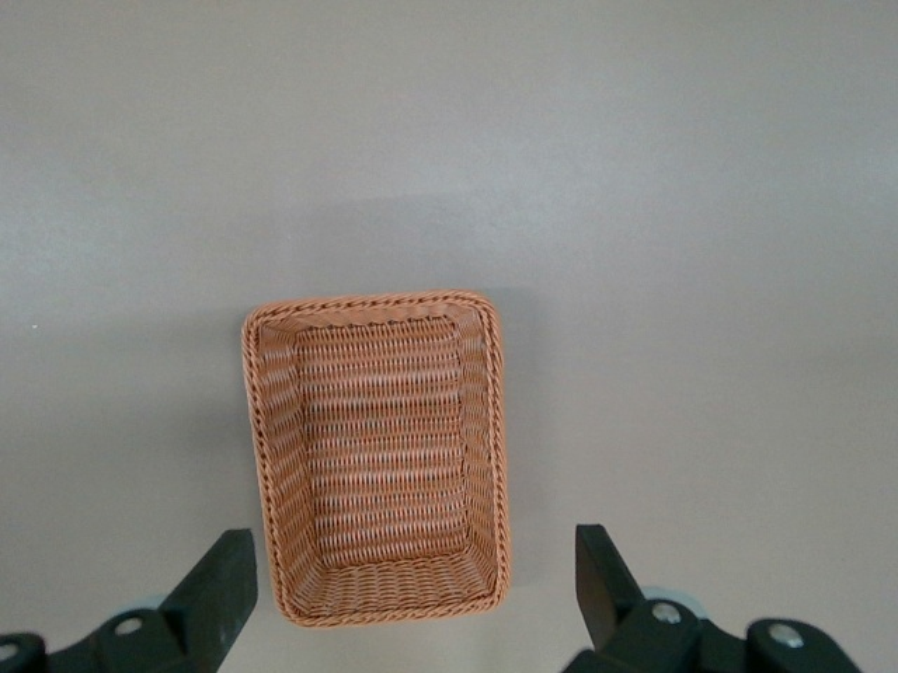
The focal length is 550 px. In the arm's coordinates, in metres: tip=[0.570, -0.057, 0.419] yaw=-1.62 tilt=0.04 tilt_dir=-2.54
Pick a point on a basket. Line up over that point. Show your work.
Basket: at (279, 464)
Where the gripper would land: (428, 338)
Gap right in the picture ≈ -0.150 m
Gap up in the picture ≈ -0.120 m
Picture right, in the arm's axes = (cos(yaw), sin(yaw)) = (cos(-1.62), sin(-1.62)) = (-0.049, -0.999)
Picture up, in the arm's axes = (-sin(yaw), cos(yaw)) = (0.999, -0.049)
Move = gap right · picture right + gap up · picture up = -0.150 · (-0.049, -0.999) + (-0.120) · (0.999, -0.049) = (-0.113, 0.156) m
Target = tip + move = (0.570, -0.057) + (-0.113, 0.156) = (0.457, 0.099) m
Length of the move = √((-0.113)² + 0.156²) = 0.193 m
Lined up before the move (within 0.02 m)? 0.193 ≥ 0.02, so no
